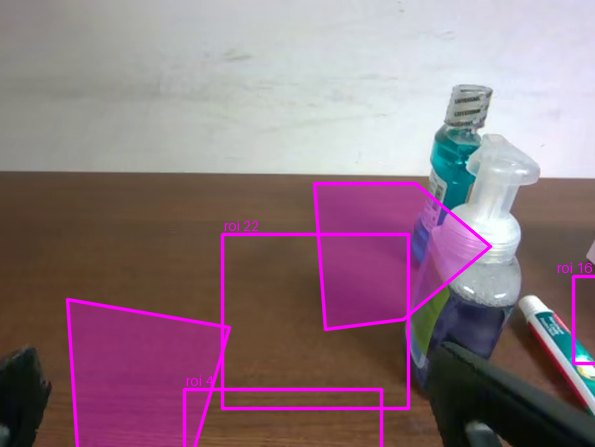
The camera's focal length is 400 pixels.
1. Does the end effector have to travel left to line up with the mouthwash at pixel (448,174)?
No.
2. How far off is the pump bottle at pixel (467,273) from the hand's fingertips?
19.4 centimeters.
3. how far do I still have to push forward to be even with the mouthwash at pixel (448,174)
27.3 centimeters.
